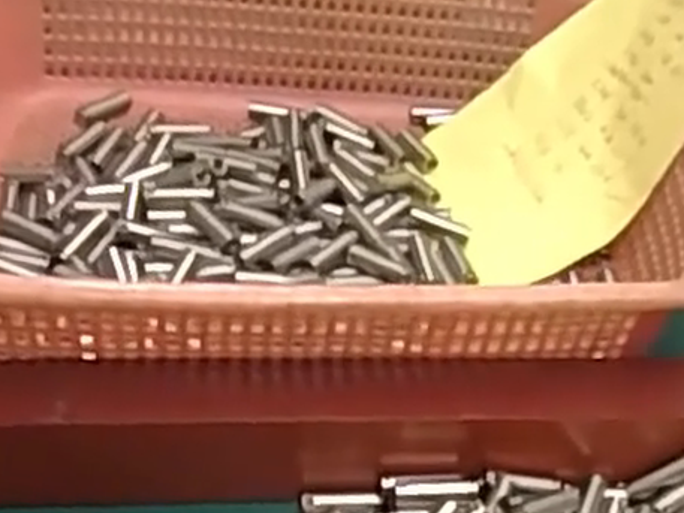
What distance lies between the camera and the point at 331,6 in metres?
0.486

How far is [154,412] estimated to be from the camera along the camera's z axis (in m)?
0.331

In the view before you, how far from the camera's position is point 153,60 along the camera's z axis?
495 mm

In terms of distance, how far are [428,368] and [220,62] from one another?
0.207m

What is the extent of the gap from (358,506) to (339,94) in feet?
0.728

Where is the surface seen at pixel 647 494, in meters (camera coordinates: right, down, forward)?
(0.096, 0.075, 0.349)

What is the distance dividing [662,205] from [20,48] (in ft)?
0.865

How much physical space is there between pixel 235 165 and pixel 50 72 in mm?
105

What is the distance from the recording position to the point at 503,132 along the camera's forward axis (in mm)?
475

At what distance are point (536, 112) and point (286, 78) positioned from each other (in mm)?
113

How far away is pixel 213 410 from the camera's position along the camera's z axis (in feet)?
1.091

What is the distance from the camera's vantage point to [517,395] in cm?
34.0

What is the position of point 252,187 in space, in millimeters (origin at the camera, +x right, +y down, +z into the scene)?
(-33, -26, 430)

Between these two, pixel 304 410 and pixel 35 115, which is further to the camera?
pixel 35 115

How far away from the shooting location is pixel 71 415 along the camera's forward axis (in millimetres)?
326

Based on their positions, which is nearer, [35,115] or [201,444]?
[201,444]

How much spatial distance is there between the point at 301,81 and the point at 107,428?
0.225 m

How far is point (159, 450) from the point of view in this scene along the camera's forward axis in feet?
1.091

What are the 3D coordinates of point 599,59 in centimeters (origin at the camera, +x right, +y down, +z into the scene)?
(10.7, -8.2, 46.2)

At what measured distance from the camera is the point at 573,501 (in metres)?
0.335

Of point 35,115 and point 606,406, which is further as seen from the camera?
point 35,115
